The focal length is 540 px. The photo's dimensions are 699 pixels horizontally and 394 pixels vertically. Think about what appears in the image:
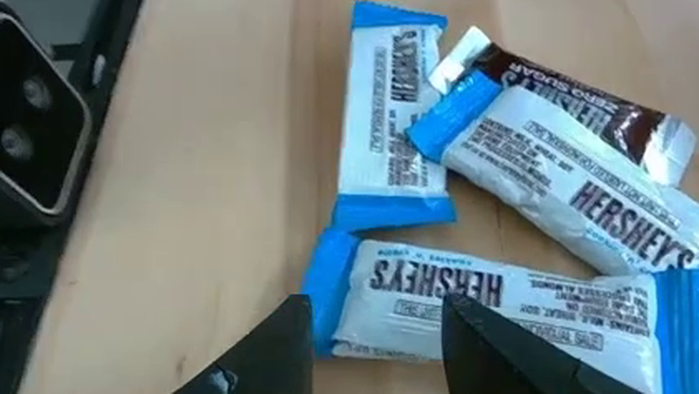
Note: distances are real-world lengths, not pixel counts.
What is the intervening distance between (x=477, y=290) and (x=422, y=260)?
0.049 ft

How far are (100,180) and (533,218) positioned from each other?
0.132 metres

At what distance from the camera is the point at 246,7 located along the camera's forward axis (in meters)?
0.217

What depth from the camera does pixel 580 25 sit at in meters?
0.195

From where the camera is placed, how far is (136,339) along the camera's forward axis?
0.140 metres

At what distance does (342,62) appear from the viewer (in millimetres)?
194

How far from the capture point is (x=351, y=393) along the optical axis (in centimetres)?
12.8

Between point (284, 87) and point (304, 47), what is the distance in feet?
0.068

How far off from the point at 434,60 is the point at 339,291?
3.40 inches

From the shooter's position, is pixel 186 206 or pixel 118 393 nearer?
pixel 118 393

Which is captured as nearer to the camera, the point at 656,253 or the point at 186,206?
the point at 656,253

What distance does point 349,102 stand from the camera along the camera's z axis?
168 mm

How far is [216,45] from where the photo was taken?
8.07 inches

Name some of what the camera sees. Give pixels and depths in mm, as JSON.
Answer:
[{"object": "blue-and-white bar", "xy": [508, 295], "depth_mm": 122}]

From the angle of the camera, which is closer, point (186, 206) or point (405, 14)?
point (186, 206)

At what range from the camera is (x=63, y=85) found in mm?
161

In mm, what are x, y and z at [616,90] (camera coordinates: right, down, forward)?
(85, -34, 177)

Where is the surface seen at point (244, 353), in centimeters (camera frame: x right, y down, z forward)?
(-1.5, 2.2, 7.6)
